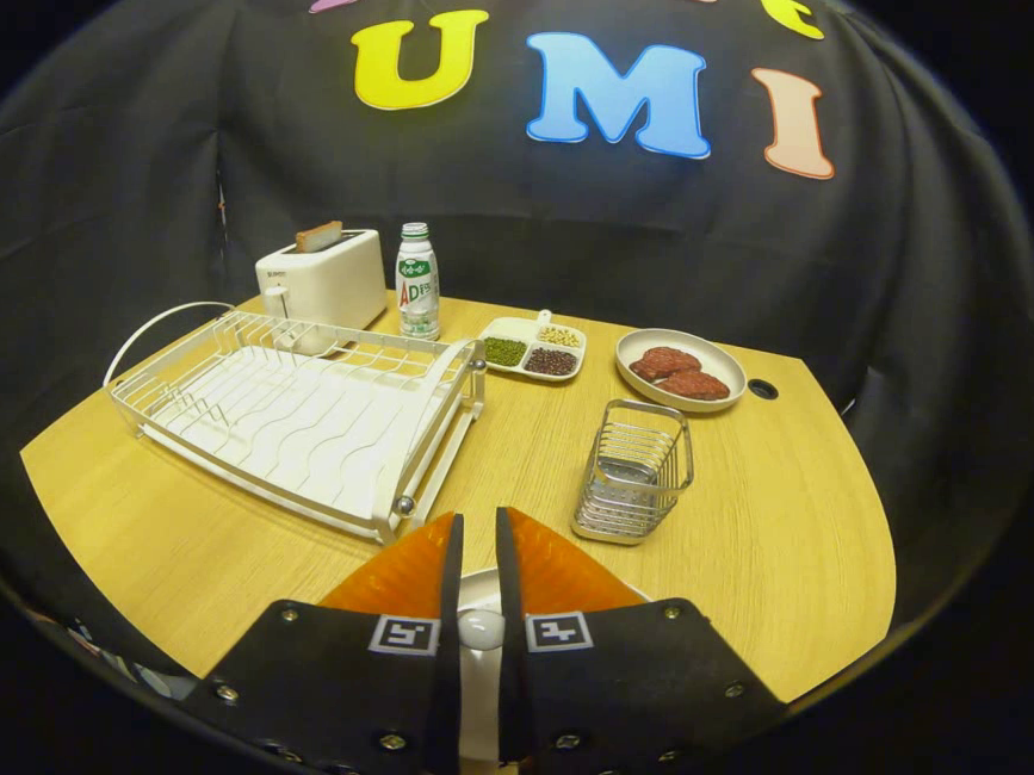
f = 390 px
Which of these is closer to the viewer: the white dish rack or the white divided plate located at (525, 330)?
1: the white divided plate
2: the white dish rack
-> 2
